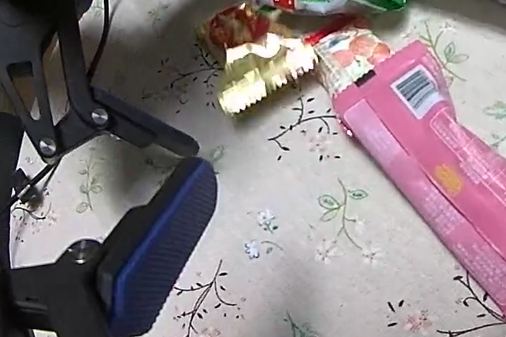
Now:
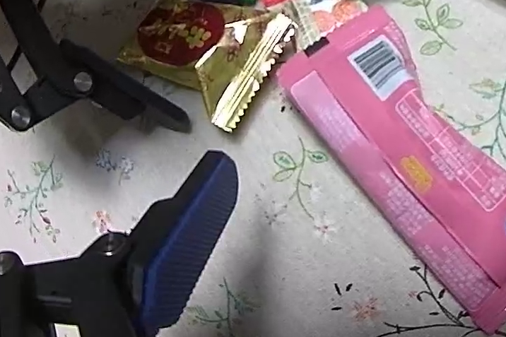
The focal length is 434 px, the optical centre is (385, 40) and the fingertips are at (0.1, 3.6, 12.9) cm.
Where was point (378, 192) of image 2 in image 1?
[417, 198]
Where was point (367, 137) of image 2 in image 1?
[407, 151]
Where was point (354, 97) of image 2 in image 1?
[396, 118]
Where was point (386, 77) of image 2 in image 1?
[422, 99]
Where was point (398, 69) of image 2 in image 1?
[432, 92]
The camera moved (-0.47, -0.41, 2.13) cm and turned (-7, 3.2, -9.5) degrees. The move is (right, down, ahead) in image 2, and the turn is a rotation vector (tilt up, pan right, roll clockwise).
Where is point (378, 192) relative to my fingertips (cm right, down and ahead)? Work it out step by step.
Same point in image 1: (417, 198)
Lens distortion: too large to triangulate
Depth by eye ≈ 13.5 cm
Right of the camera ≈ -0.2 cm
Down from the camera ≈ 5.0 cm
From the fingertips = (right, down, depth) − fingertips = (-0.2, 5.0, 13.5) − (0.1, 3.6, 12.9) = (-0.3, 1.4, 0.6) cm
If I closed now, would that point be between the fingertips? maybe
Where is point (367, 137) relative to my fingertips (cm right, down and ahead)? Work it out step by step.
Same point in image 1: (407, 151)
Lens distortion: too large to triangulate
Depth by eye ≈ 14.0 cm
Right of the camera = (x − centre x) × depth ÷ focal length = (367 − 385) × 14.0 ÷ 434 = -0.6 cm
Down from the camera = (y − centre y) × depth ÷ focal length = (137 − 40) × 14.0 ÷ 434 = 3.1 cm
From the fingertips = (right, down, depth) − fingertips = (-0.6, 3.1, 14.0) − (0.1, 3.6, 12.9) = (-0.7, -0.5, 1.1) cm
If I closed now, would that point be between the fingertips? maybe
